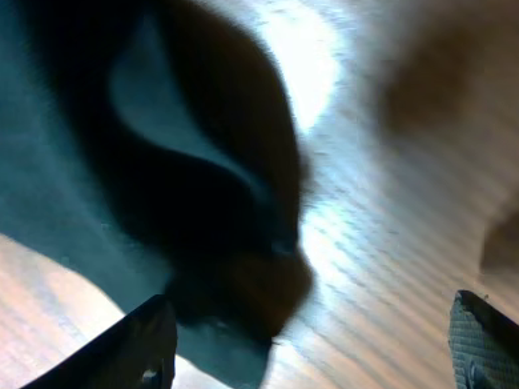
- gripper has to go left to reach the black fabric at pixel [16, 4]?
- yes
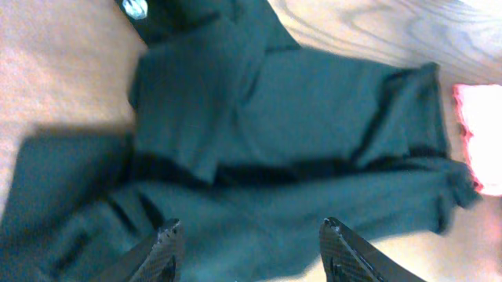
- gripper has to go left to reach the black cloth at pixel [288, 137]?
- no
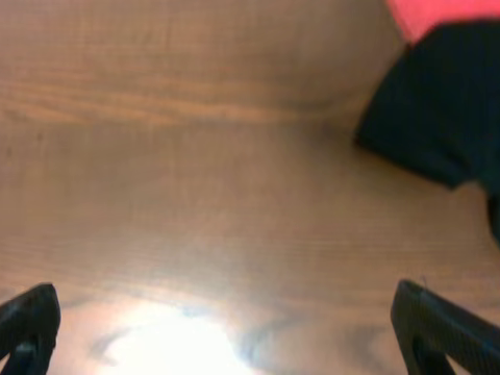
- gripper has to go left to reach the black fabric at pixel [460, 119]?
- no
